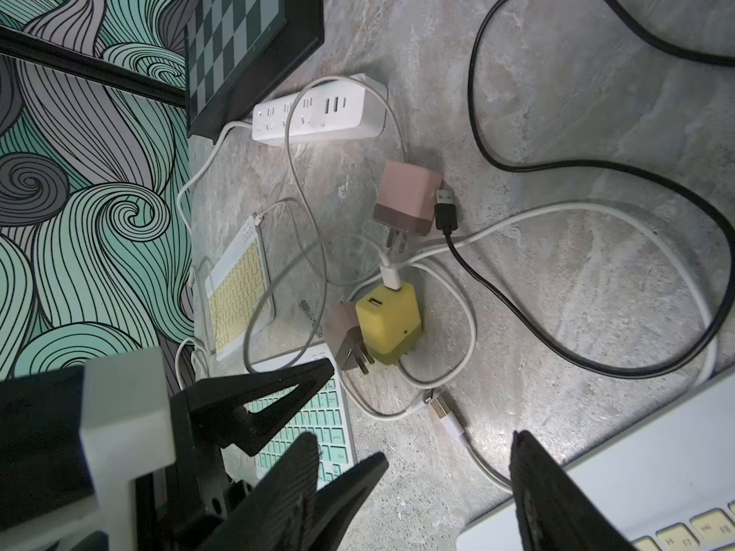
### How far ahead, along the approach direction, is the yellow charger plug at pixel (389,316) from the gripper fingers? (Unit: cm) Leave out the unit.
12

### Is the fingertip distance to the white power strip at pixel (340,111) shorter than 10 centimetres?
no

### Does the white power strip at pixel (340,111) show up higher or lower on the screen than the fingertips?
higher

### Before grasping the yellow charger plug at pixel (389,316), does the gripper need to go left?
yes

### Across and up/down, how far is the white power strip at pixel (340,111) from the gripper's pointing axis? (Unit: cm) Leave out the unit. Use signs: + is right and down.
[-6, -8]

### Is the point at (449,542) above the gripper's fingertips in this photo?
no

